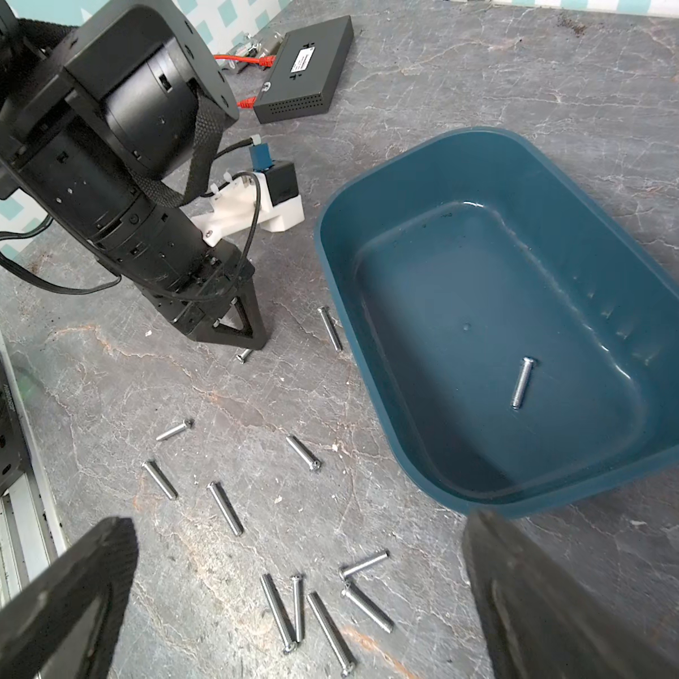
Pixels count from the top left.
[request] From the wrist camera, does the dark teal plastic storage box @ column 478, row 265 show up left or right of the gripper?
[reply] Going by the photo, right.
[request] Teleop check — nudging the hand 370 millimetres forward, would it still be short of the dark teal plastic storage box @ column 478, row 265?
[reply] no
